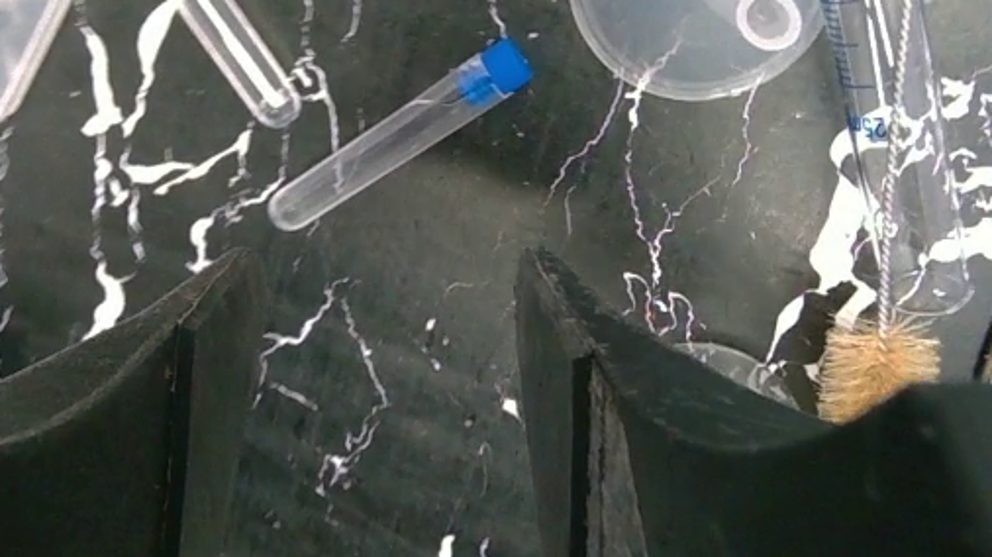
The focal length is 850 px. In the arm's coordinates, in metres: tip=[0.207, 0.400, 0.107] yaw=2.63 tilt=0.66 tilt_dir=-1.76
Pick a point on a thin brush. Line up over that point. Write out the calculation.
Thin brush: at (881, 367)
Where the gripper would land: (473, 153)
Gap right in the picture ≈ 0.104 m
Gap up in the picture ≈ -0.042 m
Picture right, in the arm's axes = (cos(yaw), sin(yaw)) = (cos(2.63), sin(2.63)) = (-0.872, 0.490)
Picture up, in the arm's axes = (-sin(yaw), cos(yaw)) = (-0.490, -0.872)
Move = gap right · picture right + gap up · picture up = 0.104 · (-0.872, 0.490) + (-0.042) · (-0.490, -0.872) = (-0.070, 0.088) m
New position = tip + move = (0.207, 0.400) + (-0.070, 0.088) = (0.137, 0.488) m
Length of the move = √((-0.070)² + 0.088²) = 0.112 m
Lined up before the move (within 0.02 m)? 0.112 ≥ 0.02, so no
